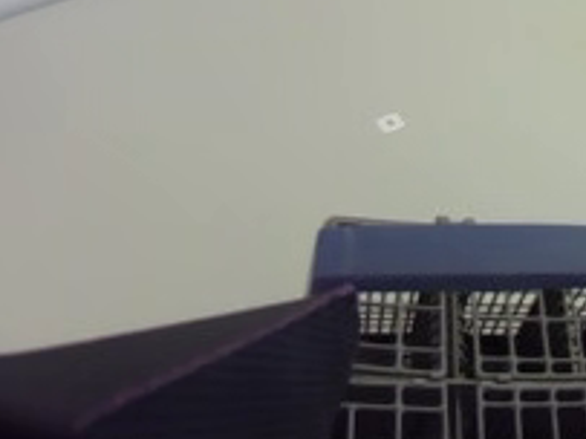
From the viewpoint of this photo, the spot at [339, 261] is 17.9 centimetres away.
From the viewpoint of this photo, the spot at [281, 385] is 8.3 centimetres away.
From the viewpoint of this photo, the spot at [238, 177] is 45.7 centimetres away.
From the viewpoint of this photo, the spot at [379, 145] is 47.0 centimetres away.
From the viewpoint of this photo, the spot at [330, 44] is 53.7 centimetres away.
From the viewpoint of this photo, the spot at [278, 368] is 8.2 centimetres away.
